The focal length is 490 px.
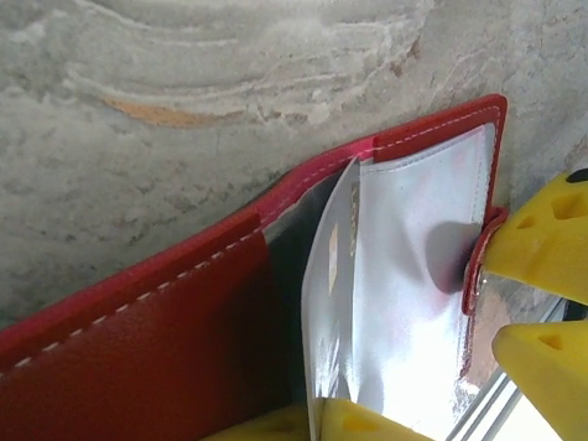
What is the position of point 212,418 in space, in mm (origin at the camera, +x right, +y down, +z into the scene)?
(-14, 33, 81)

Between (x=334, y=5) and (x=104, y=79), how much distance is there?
0.149ft

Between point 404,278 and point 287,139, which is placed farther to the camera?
point 404,278

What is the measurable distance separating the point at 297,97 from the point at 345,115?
15mm

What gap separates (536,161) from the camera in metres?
0.19

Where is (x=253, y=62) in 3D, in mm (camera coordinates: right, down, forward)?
(-7, -25, 80)

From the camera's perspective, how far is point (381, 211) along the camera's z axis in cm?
11.4

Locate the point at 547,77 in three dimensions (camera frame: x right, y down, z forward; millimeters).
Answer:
(90, -51, 171)

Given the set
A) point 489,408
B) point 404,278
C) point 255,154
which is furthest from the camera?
point 489,408

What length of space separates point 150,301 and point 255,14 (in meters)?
0.05

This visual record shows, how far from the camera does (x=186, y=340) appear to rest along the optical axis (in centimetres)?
7.5

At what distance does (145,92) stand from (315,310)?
44 mm

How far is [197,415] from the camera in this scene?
0.08 m

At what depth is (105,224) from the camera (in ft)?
0.23

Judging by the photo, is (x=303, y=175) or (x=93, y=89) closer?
(x=93, y=89)

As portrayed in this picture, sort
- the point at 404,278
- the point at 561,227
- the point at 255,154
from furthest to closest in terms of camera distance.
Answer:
the point at 561,227 → the point at 404,278 → the point at 255,154

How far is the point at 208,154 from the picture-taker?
7.8 cm

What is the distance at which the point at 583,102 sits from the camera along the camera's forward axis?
209 millimetres

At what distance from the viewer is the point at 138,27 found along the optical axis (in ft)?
0.21

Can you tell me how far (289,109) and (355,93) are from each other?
0.061 feet

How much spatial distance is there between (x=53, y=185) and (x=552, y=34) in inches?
6.54

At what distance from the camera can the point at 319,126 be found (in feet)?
0.31

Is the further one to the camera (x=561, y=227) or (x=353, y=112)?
(x=561, y=227)
